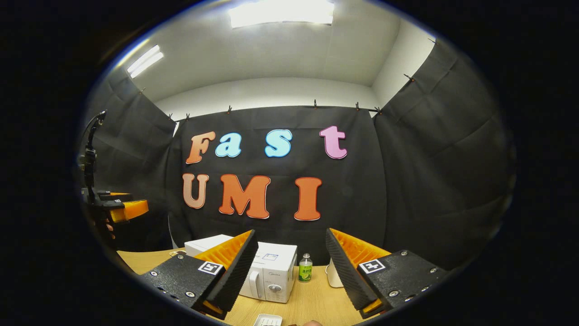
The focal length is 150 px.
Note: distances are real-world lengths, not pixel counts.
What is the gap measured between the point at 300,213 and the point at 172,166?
1102 millimetres

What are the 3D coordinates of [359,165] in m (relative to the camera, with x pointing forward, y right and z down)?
(0.863, 0.451, -0.009)

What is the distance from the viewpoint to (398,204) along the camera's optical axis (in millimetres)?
687

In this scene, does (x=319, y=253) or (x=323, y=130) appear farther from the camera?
(x=323, y=130)

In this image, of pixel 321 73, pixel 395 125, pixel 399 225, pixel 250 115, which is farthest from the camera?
pixel 321 73

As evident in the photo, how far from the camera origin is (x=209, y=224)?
0.818m

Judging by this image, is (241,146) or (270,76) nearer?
(241,146)

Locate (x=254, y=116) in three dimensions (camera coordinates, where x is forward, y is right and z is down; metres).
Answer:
(1.040, -0.283, -0.453)

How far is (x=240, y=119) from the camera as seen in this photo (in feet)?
3.405

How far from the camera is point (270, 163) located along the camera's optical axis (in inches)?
35.91

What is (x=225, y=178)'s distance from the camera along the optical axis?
90.1 cm

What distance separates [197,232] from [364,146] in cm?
143.3

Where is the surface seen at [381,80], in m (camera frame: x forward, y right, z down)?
(1.359, 1.314, -1.423)

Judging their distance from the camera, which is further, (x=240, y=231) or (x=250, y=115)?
(x=250, y=115)

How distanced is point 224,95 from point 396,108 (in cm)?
222.6

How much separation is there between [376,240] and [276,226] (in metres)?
0.673

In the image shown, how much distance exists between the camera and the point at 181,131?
1030 millimetres

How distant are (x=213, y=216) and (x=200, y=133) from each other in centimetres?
78.7

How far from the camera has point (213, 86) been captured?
1.878 meters

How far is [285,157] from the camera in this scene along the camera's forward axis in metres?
0.917

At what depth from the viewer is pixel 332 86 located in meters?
1.797

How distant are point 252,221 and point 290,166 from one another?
46.3cm

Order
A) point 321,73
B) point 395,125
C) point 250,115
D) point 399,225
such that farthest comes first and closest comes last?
point 321,73 → point 250,115 → point 395,125 → point 399,225
